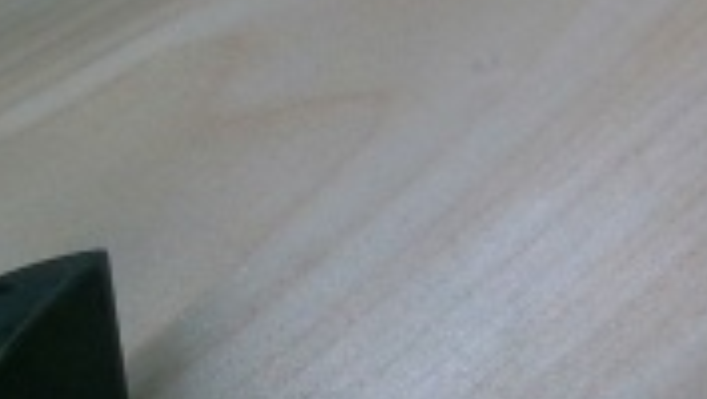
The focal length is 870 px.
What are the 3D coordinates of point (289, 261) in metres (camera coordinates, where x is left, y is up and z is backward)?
(0.009, -0.009, -0.126)

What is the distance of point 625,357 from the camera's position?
114 millimetres

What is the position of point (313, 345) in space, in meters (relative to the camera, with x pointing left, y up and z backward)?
(0.005, -0.020, -0.122)

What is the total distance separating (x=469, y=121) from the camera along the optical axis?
5.33 inches

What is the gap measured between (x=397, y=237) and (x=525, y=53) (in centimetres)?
3.9

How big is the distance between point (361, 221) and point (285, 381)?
2.6cm

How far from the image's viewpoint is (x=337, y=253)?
12.6 cm

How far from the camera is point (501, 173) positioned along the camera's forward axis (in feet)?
0.43

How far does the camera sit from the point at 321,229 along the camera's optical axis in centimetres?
12.9

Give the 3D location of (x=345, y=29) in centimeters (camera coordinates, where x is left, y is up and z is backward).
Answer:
(0.1, 2.8, -14.8)

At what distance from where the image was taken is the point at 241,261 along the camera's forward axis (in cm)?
12.7

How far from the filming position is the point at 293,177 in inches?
5.27

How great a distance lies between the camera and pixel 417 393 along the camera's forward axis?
0.11 m

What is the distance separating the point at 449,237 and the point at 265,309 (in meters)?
0.03

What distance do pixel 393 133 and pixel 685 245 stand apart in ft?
0.15

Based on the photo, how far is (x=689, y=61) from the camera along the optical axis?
0.14 m

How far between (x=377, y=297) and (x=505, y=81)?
42 mm
